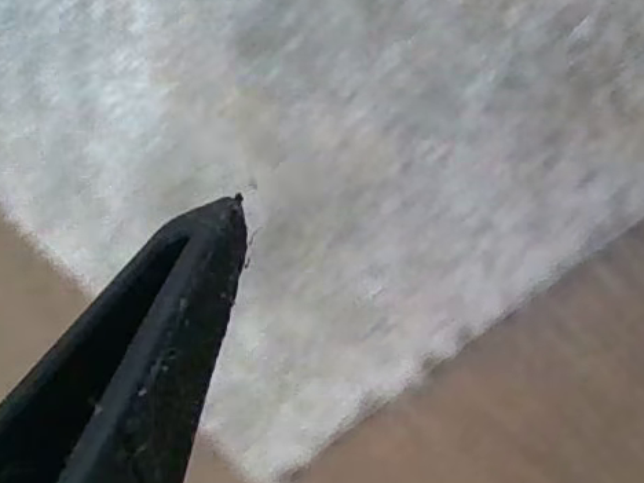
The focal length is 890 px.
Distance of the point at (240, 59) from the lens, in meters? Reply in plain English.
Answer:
Measured from the camera, the point at (240, 59) is 0.180 m away.
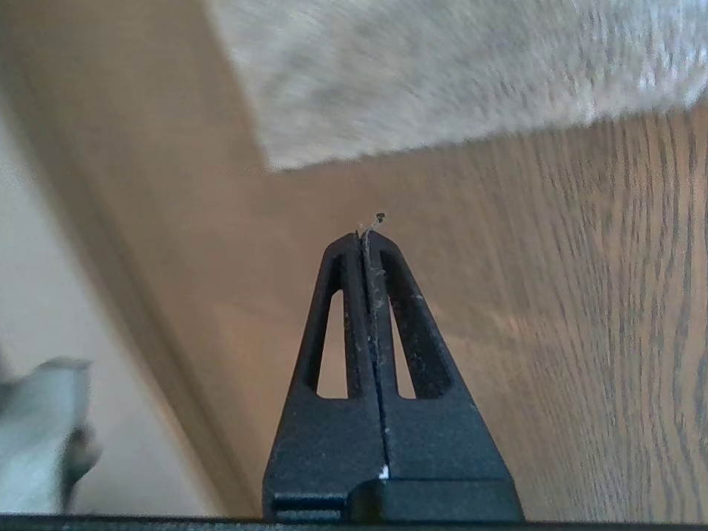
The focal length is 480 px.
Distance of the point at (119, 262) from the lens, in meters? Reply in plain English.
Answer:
Measured from the camera, the point at (119, 262) is 0.659 m away.
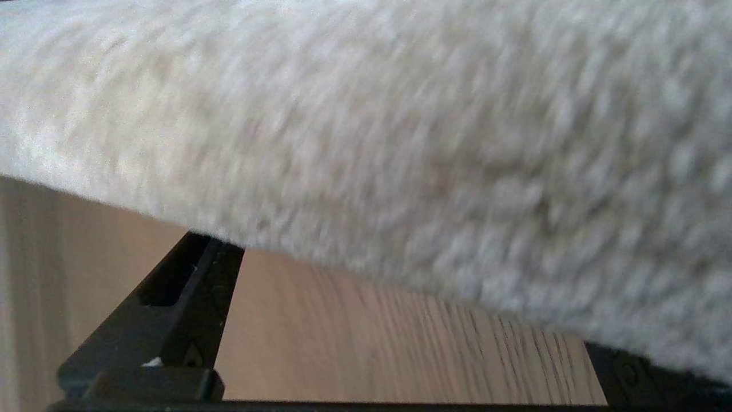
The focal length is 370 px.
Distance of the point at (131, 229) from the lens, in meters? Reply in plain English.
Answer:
Measured from the camera, the point at (131, 229) is 0.367 m away.
